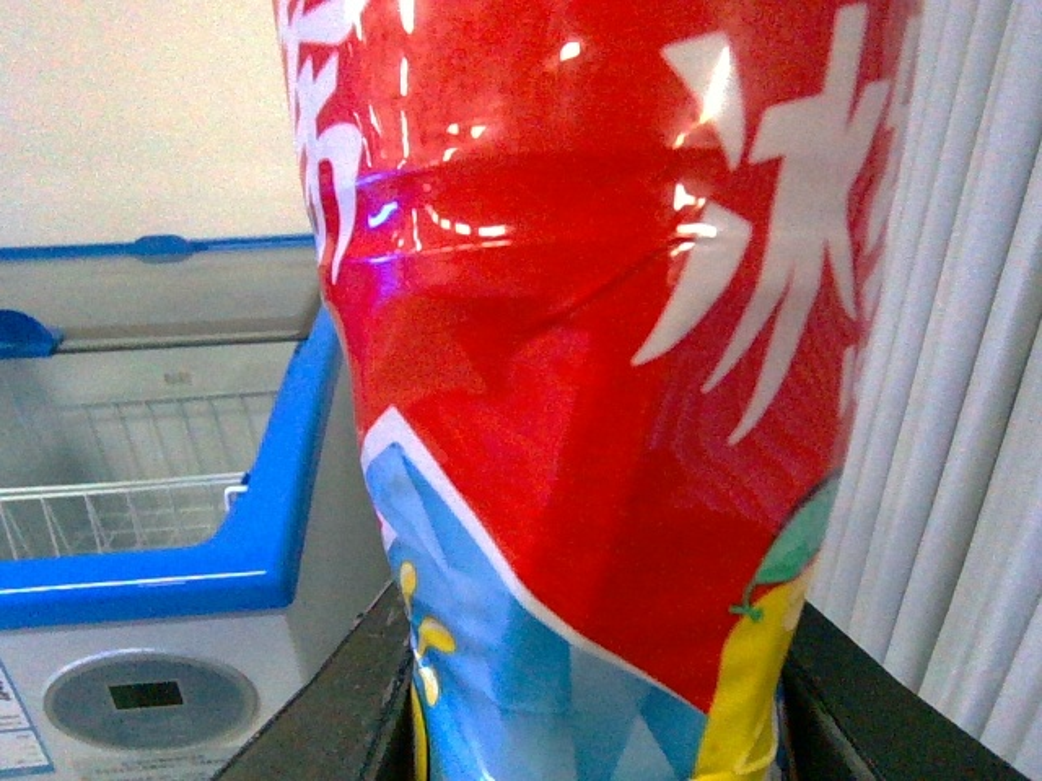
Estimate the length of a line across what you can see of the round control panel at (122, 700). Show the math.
True size ~ 11.8 cm
Edge pixels: (44, 700), (256, 700)
Size in the image = 256 - 44 = 212 px
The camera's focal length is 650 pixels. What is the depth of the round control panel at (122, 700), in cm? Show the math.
Distance from the camera = focal length * true size / size in the image = 650 * 11.8 / 212 = 36.2 cm
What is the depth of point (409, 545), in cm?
6.5
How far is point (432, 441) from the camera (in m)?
0.061
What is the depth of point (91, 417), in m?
0.941
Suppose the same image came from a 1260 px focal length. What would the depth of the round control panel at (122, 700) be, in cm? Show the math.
Distance from the camera = focal length * true size / size in the image = 1260 * 11.8 / 212 = 70.1 cm
